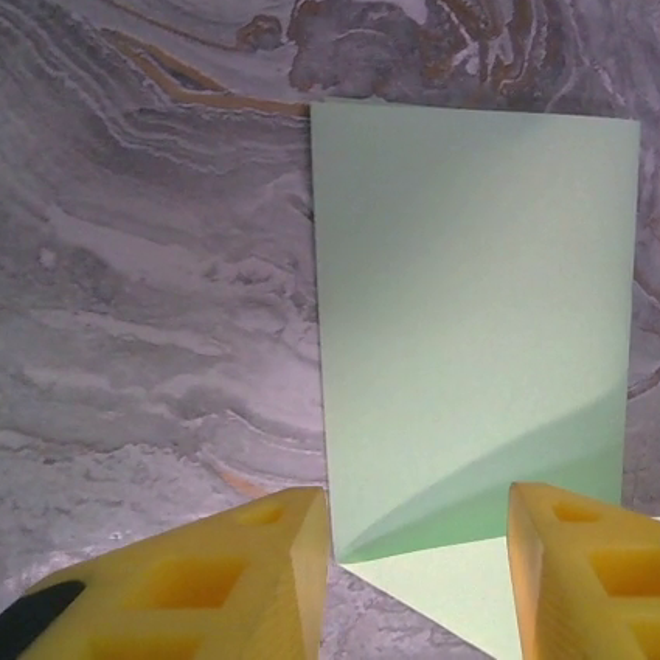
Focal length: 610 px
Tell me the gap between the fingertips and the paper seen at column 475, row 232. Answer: 8.0 cm
